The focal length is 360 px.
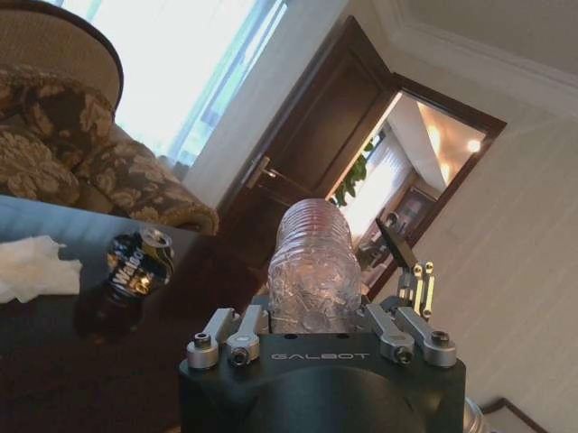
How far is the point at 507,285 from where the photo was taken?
231.2cm

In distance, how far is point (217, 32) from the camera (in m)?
2.711

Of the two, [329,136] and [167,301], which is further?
[329,136]

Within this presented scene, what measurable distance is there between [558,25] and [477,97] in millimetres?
630

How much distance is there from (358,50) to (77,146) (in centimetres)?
176.7

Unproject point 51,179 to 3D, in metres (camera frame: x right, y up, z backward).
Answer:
(-0.878, 0.153, -1.297)

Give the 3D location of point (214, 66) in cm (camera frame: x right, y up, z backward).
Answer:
(-61.4, 124.8, -286.0)

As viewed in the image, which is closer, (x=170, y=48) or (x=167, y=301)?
(x=167, y=301)

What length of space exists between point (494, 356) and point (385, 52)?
92.82 inches

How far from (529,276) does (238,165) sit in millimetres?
2027

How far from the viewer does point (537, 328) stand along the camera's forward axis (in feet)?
7.223

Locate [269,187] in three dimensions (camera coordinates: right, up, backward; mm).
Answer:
(-146, 234, -2483)

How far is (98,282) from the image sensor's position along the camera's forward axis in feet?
1.700

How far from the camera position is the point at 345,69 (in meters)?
2.349

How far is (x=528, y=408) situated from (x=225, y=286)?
233.8 centimetres

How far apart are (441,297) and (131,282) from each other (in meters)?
2.392

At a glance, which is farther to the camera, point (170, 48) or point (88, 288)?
point (170, 48)

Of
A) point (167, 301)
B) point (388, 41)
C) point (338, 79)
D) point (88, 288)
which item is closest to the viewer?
point (88, 288)

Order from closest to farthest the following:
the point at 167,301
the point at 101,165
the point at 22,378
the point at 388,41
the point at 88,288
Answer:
the point at 22,378 < the point at 88,288 < the point at 167,301 < the point at 101,165 < the point at 388,41

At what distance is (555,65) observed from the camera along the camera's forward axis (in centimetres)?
222.7

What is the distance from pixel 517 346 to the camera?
2.236 metres

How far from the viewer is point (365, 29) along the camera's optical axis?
245.3cm

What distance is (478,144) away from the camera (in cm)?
259.3
